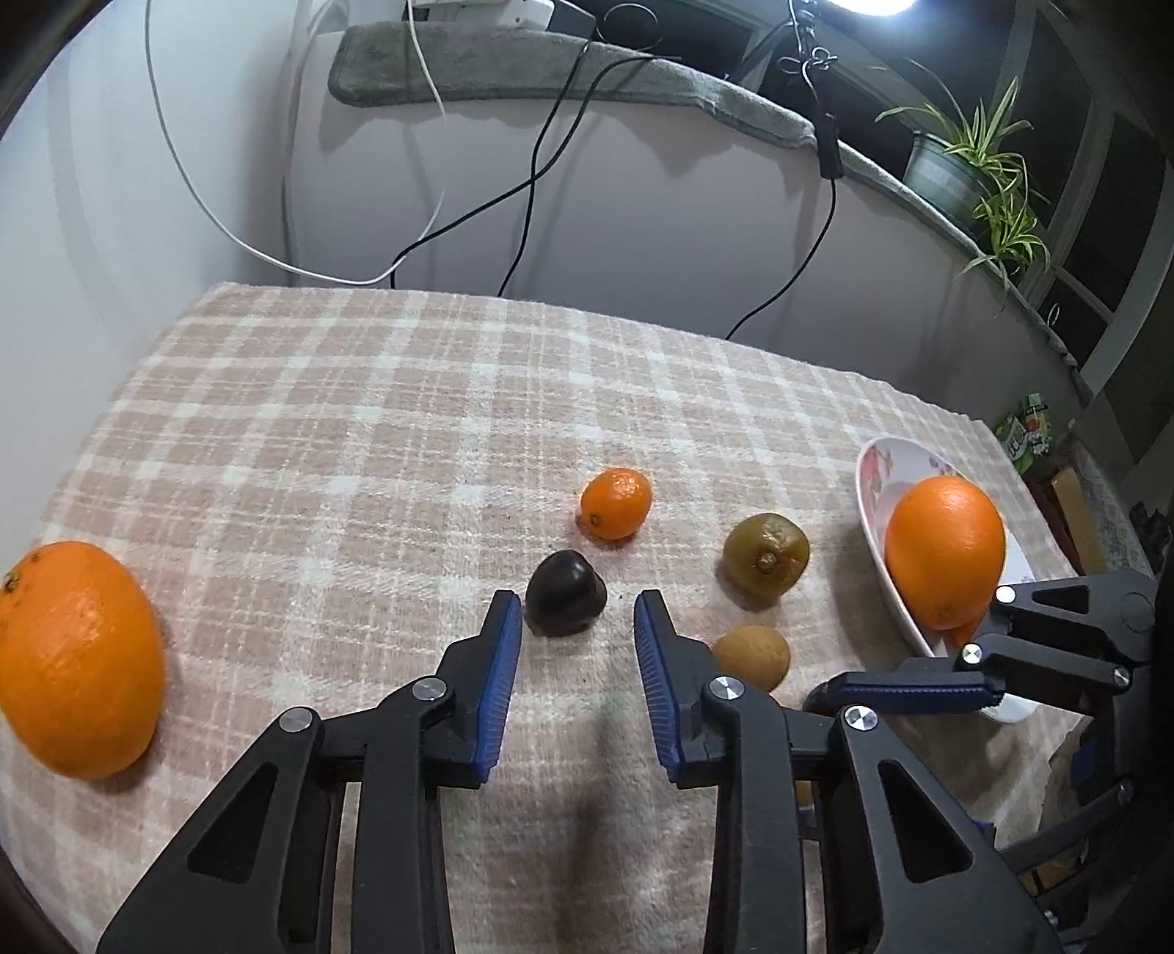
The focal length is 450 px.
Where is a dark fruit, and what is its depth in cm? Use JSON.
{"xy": [564, 594], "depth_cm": 12.9}
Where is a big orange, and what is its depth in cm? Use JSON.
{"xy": [943, 538], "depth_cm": 13.7}
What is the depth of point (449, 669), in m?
0.086
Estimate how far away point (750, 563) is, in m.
0.150
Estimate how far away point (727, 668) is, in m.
0.128
